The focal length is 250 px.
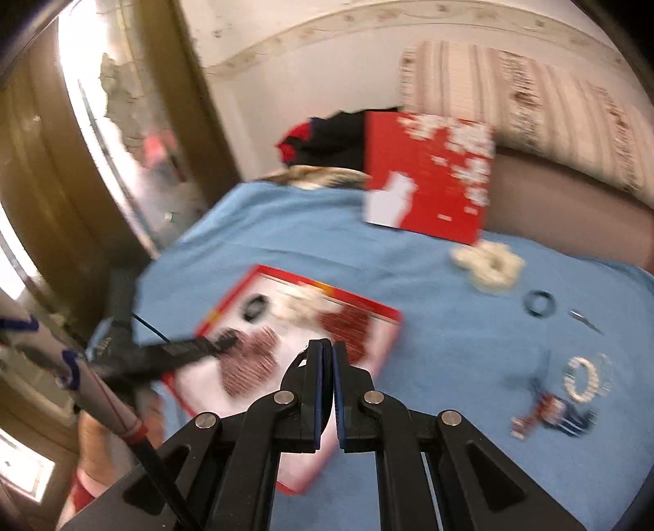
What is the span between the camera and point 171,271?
0.53m

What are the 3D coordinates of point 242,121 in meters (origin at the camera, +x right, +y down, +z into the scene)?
(-0.377, -0.757, 0.964)

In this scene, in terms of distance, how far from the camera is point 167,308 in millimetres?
447

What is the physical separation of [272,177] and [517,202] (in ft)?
2.10

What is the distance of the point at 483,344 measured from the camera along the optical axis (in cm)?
27.4

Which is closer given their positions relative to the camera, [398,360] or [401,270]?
[398,360]

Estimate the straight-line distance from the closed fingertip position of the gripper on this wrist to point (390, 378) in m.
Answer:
0.19

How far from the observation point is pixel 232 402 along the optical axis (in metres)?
0.29

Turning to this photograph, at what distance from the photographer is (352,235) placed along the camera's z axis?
0.49 metres

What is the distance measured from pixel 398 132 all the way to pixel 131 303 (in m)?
0.47

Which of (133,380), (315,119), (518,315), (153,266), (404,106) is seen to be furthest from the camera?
(315,119)

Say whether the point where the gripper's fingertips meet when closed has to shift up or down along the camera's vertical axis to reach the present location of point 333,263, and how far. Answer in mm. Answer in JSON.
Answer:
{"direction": "up", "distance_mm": 69}

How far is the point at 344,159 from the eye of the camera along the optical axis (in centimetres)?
61.0

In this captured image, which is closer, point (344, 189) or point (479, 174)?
point (479, 174)

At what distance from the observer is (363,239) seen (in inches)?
18.69

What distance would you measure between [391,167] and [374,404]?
449 millimetres

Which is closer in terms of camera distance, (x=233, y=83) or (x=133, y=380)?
(x=133, y=380)

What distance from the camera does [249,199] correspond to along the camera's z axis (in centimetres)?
64.6

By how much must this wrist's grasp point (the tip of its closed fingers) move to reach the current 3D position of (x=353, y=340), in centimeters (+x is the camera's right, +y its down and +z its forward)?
(3.6, 3.4, 16.7)

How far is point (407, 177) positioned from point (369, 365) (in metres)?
0.33

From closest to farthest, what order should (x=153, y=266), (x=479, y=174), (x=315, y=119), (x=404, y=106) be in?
1. (x=479, y=174)
2. (x=404, y=106)
3. (x=153, y=266)
4. (x=315, y=119)

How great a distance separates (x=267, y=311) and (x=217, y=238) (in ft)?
1.02

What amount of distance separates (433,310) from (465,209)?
8.03 inches

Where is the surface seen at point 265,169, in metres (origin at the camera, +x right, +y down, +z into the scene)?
(-0.280, -0.551, 1.121)

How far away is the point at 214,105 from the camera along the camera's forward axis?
0.84m

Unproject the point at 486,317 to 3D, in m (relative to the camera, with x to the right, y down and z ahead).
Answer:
(0.232, 0.050, 0.300)

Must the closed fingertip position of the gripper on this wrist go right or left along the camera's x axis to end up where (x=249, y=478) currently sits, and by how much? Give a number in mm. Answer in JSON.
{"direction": "left", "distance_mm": 17}
